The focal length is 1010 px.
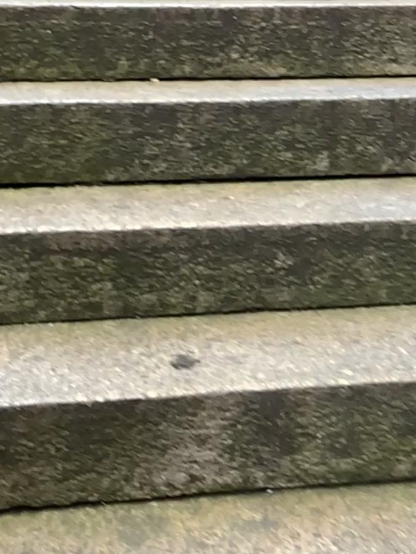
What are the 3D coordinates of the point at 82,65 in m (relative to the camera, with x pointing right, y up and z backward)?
(-0.27, 0.45, -2.12)

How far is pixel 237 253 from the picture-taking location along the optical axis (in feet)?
5.68

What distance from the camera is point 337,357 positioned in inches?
62.1

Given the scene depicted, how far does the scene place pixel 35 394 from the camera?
4.75 ft

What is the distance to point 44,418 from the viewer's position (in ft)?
4.67

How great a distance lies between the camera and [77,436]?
56.5 inches

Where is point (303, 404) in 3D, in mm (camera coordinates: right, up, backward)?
(139, -185, -1482)

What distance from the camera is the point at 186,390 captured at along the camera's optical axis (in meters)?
1.47

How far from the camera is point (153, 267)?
1.71 m

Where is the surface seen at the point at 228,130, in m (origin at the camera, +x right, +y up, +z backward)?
(0.04, 0.29, -1.98)

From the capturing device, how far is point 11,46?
2.15 metres

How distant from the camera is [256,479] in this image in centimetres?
149
